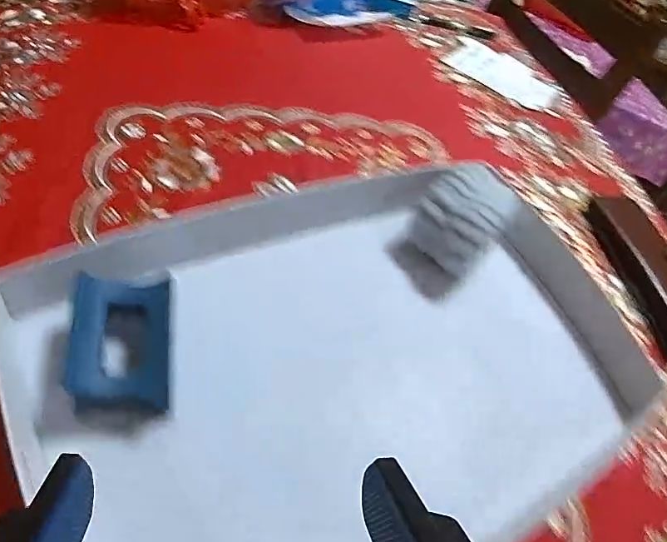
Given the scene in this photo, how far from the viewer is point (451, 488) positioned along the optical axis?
230 millimetres

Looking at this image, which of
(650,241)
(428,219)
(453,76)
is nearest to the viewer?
(428,219)

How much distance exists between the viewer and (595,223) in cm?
41.8

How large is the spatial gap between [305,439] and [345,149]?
0.24 m

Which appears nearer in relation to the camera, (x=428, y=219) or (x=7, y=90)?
(x=428, y=219)

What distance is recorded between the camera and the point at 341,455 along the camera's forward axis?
227 millimetres

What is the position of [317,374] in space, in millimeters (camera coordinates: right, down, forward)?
(-8, 51, 252)

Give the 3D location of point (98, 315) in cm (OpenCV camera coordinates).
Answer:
(-10.4, 1.9, 21.1)

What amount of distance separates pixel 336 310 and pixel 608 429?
190mm

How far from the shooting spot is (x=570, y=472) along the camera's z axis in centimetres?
25.1

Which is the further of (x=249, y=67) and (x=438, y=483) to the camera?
(x=249, y=67)

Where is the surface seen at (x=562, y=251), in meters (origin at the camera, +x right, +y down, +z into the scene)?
(0.160, -0.018, 0.331)

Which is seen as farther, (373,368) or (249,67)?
(249,67)

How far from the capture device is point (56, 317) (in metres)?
0.23

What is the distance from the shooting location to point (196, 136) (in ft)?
1.19

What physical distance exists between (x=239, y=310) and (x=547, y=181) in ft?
1.08

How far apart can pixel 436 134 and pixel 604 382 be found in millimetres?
251

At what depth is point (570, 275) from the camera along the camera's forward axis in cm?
32.8

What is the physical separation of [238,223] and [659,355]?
1.082 ft

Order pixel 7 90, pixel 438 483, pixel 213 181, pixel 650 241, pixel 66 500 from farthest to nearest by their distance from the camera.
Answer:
pixel 650 241, pixel 7 90, pixel 213 181, pixel 438 483, pixel 66 500

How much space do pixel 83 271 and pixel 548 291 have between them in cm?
29.5

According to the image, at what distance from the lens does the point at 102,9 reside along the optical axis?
19.88 inches

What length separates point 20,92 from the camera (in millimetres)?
367
